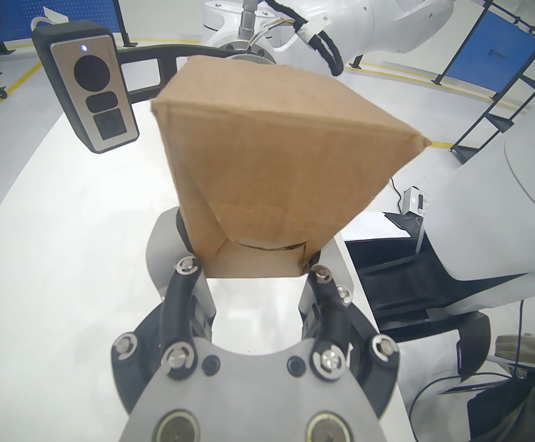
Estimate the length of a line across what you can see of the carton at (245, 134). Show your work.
True size: about 8.4 cm
Edges: (180, 70), (340, 229)
Size in pixels = sqrt((340 - 180)^2 + (229 - 70)^2) = 226 px
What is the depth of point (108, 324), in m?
0.240
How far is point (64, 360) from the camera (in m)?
0.211
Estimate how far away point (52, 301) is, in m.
0.241
